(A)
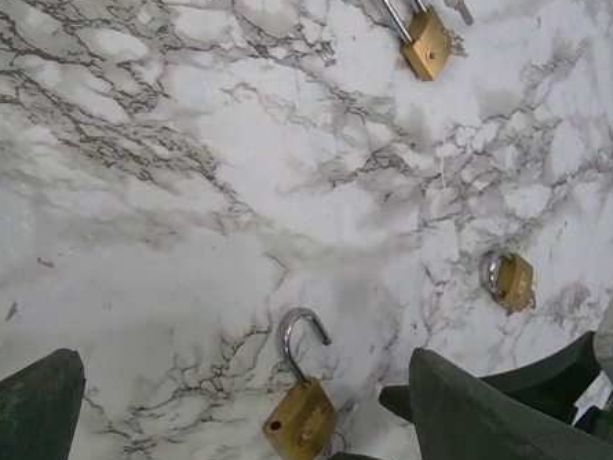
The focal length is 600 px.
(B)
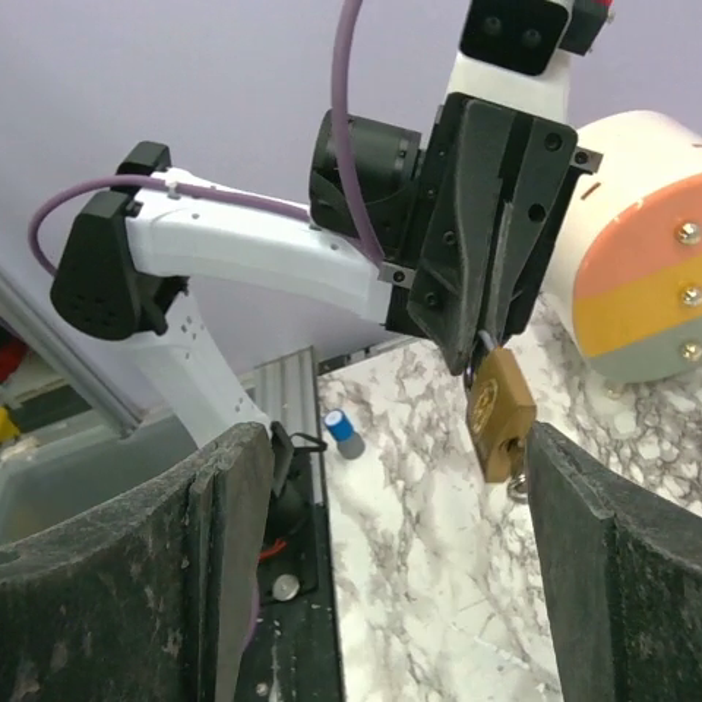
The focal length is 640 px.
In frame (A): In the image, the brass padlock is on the right.
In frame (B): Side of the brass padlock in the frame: right.
